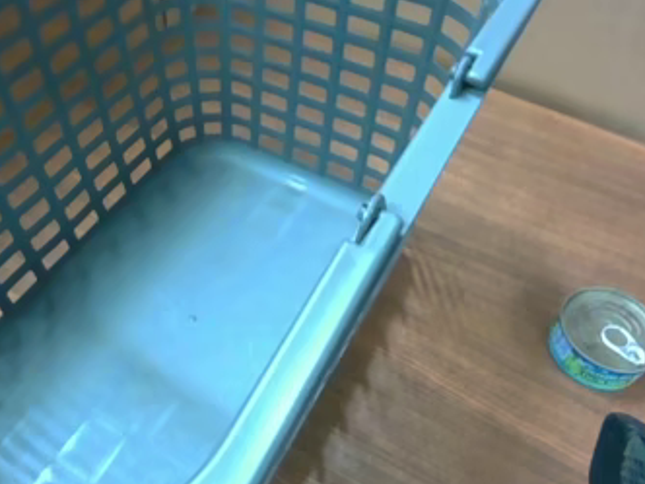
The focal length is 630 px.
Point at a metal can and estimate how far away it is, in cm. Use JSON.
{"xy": [609, 341], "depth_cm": 47.3}
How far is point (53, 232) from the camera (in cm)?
49.8
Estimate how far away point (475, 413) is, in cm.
46.8
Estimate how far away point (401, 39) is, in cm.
45.0
